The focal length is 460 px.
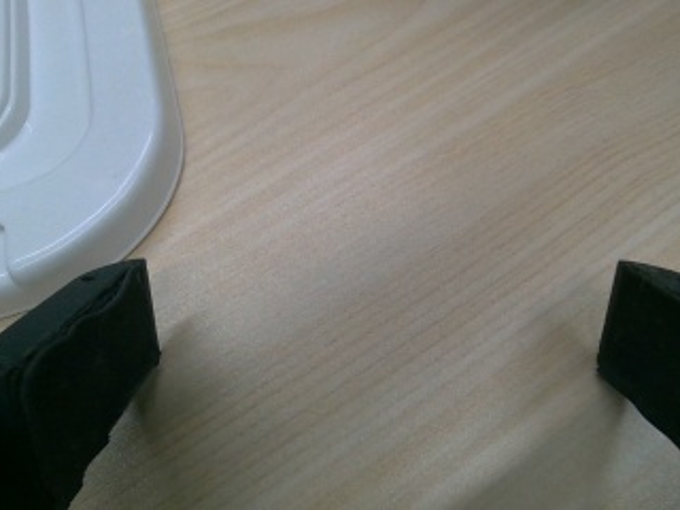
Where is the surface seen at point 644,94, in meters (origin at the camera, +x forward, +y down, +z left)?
(0.131, -0.046, -0.087)

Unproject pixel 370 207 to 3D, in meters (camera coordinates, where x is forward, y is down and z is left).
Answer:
(0.115, -0.012, -0.008)

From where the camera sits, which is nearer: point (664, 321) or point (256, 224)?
point (664, 321)

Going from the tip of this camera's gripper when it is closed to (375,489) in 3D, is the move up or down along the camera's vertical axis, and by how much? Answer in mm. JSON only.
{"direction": "down", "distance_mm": 37}

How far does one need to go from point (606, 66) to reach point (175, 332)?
0.140m

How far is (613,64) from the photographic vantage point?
136 mm

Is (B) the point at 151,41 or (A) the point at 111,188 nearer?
(A) the point at 111,188

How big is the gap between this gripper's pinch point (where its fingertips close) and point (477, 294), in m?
0.024

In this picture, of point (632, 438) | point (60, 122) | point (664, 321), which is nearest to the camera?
point (664, 321)

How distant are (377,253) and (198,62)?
3.18 inches

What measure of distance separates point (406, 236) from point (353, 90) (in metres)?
0.049

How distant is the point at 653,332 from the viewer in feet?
0.240

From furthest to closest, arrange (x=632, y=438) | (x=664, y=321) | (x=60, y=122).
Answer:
(x=60, y=122) → (x=632, y=438) → (x=664, y=321)

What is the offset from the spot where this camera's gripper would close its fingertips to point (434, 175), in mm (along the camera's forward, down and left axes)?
(5, -28, -16)

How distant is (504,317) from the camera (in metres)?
0.103

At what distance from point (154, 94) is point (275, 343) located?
0.069m

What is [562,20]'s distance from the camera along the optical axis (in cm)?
14.5

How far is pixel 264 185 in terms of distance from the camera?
0.385 feet

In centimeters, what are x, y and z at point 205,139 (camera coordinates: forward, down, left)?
(12.4, -3.1, 3.6)

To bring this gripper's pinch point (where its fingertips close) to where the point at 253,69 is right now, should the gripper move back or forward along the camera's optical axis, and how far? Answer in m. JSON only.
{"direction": "forward", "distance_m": 0.021}

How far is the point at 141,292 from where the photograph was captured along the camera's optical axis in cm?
7.9

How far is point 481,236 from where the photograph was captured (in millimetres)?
111

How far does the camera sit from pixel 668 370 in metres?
0.071

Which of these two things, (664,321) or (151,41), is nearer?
(664,321)

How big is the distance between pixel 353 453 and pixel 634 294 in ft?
0.191

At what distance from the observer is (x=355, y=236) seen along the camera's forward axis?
111 millimetres
